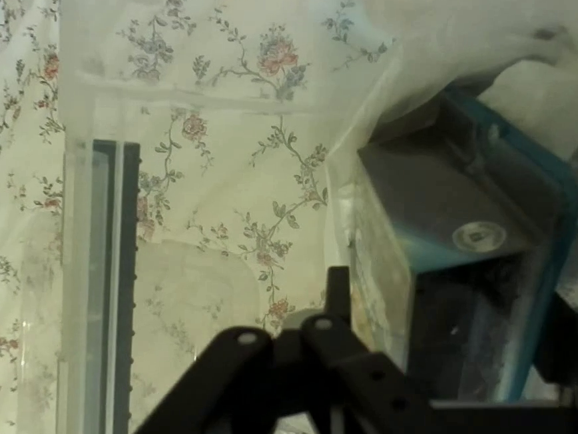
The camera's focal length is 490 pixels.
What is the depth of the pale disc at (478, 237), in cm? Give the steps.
Actual span ≈ 1.5 cm
Edge pixels: (451, 237), (507, 237)
Span in pixels = 507 - 451 = 56 px
Distance from the camera = focal length · actual span / span in pixels = 490 · 1.5 / 56 = 13.1 cm
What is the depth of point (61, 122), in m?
0.577
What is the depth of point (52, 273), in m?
0.623
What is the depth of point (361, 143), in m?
0.203
